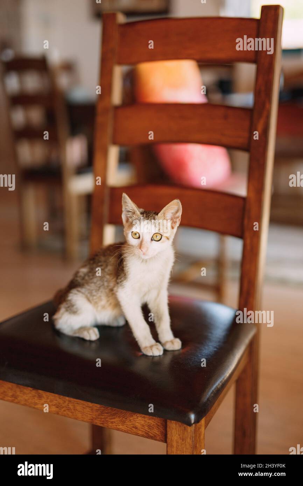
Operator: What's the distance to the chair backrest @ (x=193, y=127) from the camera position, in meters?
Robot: Its depth is about 1.375 m.
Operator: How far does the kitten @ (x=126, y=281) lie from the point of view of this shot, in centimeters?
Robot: Maybe 119.2 cm.
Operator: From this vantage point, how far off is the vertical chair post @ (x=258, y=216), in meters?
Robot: The depth is 1.313 m.
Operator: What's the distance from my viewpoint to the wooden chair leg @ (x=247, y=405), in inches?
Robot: Roughly 53.3 in from the viewpoint.
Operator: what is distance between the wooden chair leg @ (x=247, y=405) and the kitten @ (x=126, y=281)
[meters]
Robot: 0.367 m or so.
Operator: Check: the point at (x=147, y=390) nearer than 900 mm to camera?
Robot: No
